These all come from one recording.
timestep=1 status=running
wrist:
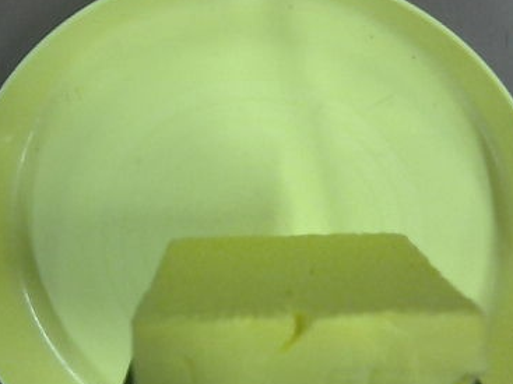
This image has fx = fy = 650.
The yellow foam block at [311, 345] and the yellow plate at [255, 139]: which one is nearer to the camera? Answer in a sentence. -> Comparing how far the yellow foam block at [311, 345] and the yellow plate at [255, 139] are from the camera, the nearer is the yellow foam block.
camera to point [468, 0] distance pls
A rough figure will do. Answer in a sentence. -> The distance between the lens and point [468, 0] is 0.20 m.
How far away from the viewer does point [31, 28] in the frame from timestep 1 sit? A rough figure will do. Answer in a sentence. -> The estimated depth of point [31, 28] in the frame from timestep 1 from the camera is 0.21 m.
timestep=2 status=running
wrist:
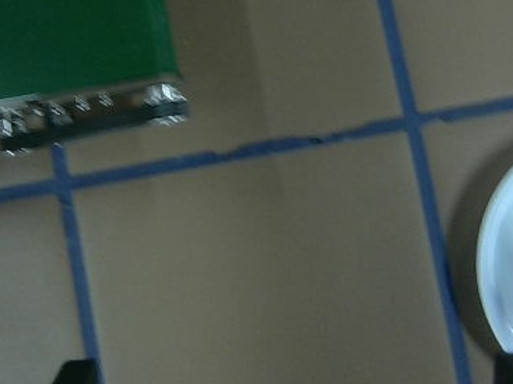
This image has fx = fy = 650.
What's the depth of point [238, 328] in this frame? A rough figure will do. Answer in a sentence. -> From the viewpoint of this photo, point [238, 328] is 0.44 m away.
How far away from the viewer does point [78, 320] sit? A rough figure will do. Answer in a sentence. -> Point [78, 320] sits 0.45 m from the camera.
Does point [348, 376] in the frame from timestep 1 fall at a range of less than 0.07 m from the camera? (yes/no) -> No
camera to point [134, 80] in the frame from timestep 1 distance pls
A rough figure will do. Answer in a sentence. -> Along the camera's viewing axis, point [134, 80] in the frame from timestep 1 is 0.22 m out.
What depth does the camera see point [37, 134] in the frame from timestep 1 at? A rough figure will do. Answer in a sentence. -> The range from the camera to point [37, 134] in the frame from timestep 1 is 0.23 m.
